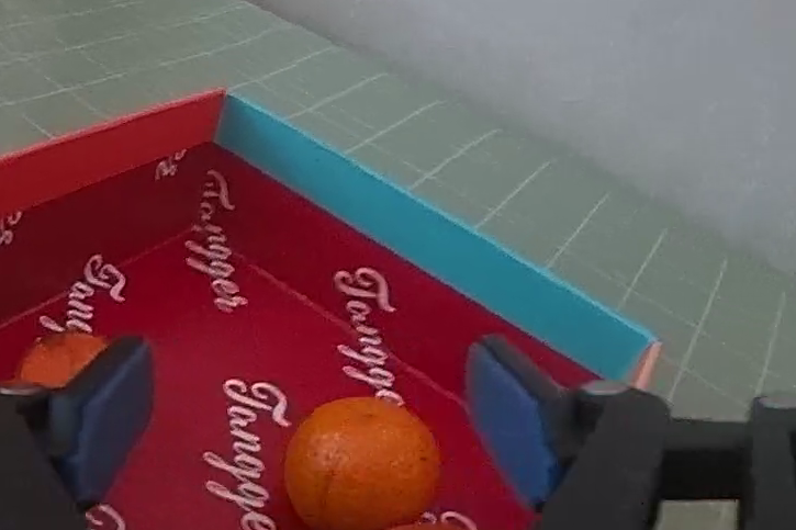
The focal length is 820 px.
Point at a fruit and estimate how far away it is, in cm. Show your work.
Position in the image: (359, 466)
Edge pixels: (288, 497), (431, 434)
Apparent size = √((431 - 288)² + (497 - 434)²) = 156 px
Physical size ≈ 3.9 cm
Depth = focal length × physical size / apparent size = 820 × 3.9 / 156 = 20.5 cm
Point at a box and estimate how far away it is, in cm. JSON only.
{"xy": [279, 278], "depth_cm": 29.0}
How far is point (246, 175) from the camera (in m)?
0.288
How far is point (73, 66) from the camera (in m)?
0.404
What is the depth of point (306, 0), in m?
0.572
